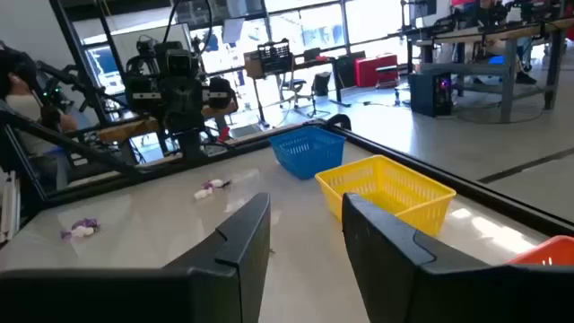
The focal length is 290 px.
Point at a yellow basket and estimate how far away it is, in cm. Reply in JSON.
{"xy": [405, 193], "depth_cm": 39.3}
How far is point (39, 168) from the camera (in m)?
0.71
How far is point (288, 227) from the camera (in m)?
0.39
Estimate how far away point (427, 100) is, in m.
3.38
